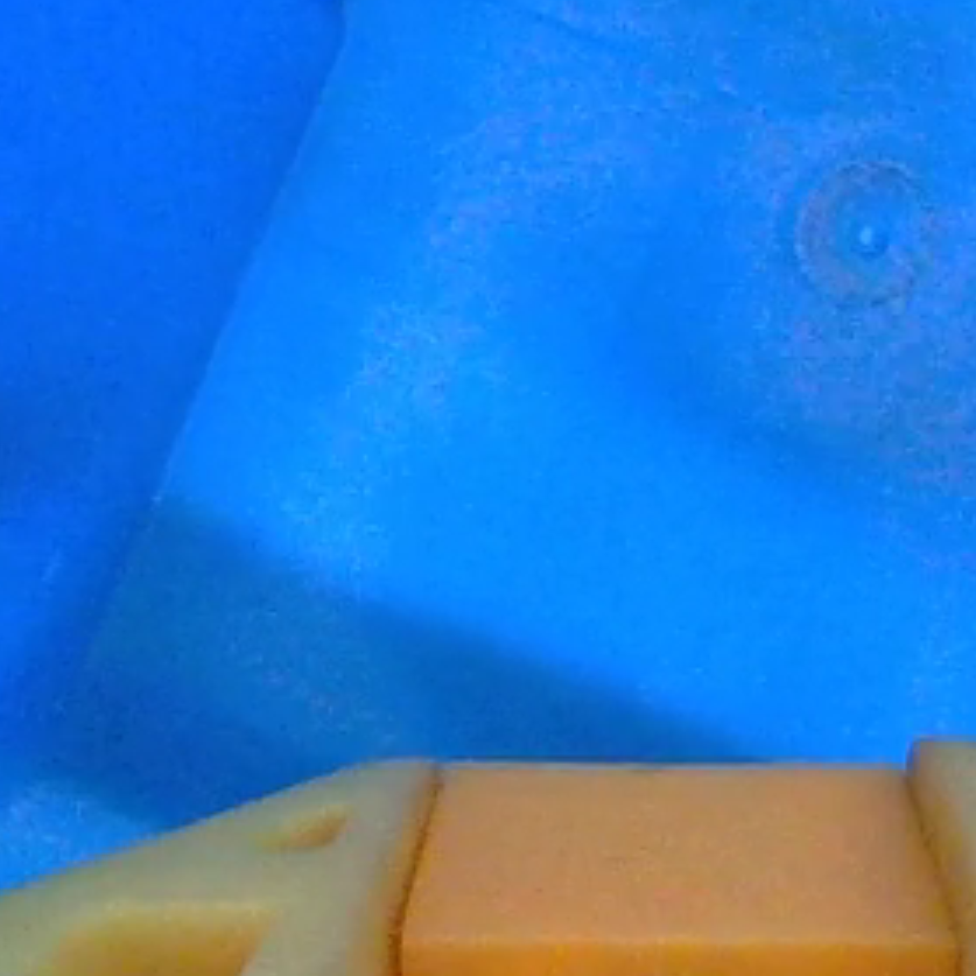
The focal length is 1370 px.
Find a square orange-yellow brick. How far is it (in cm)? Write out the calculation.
Pixel: (680, 897)
Edges: (400, 953), (956, 953)
Size in pixels = 956 - 400 = 556 px
True size ≈ 3.0 cm
Depth = focal length × true size / size in pixels = 1370 × 3.0 / 556 = 7.4 cm
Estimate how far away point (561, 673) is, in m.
0.154
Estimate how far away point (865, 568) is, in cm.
15.5
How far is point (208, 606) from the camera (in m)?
0.153
